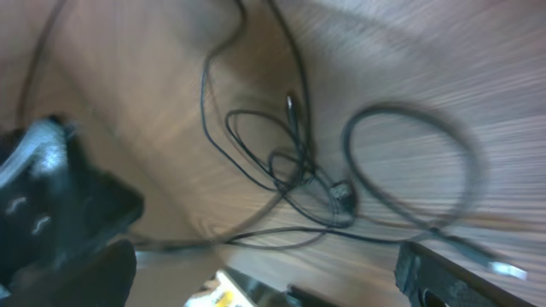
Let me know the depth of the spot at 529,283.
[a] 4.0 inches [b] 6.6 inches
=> [b] 6.6 inches
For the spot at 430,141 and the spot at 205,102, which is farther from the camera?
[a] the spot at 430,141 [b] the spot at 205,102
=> [b] the spot at 205,102
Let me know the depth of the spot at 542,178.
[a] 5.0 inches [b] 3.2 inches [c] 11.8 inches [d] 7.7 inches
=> [a] 5.0 inches
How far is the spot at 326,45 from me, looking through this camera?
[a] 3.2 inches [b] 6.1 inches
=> [b] 6.1 inches
